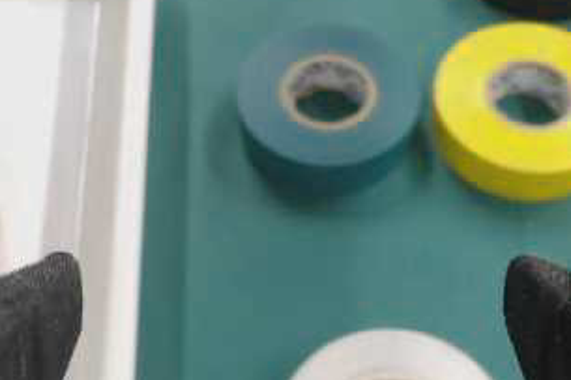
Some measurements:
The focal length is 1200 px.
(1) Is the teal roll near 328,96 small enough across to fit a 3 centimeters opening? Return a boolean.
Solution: false
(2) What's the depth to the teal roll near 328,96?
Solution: 49 centimeters
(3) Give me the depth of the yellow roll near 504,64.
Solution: 48 centimeters
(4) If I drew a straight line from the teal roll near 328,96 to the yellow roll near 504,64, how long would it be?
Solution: 7 centimeters
